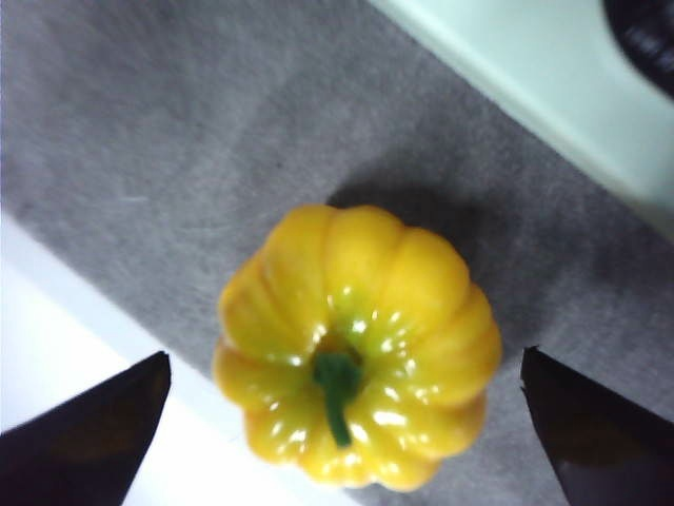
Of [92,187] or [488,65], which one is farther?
[92,187]

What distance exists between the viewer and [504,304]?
0.526 ft

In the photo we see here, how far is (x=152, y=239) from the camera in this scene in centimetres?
18.3

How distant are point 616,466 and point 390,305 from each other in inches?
2.17

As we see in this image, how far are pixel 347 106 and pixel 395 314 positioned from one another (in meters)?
0.07

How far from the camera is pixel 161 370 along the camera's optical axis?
11.9cm

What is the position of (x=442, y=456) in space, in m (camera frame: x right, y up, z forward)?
(0.025, -0.052, 0.121)

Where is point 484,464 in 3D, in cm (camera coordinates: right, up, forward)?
(5.1, -7.8, 17.5)

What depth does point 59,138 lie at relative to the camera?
181 mm

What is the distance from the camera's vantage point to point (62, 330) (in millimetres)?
202

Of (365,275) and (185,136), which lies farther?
(185,136)

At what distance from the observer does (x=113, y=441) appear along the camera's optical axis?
0.321 feet

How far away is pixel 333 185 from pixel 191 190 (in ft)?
0.18

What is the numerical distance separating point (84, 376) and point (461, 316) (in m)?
0.17

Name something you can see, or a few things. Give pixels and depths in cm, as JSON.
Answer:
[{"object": "yellow-orange pumpkin", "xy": [359, 349], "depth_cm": 11.9}]

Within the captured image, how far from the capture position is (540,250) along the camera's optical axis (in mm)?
154

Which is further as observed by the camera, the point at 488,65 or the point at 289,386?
the point at 289,386

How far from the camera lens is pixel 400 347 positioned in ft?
0.38
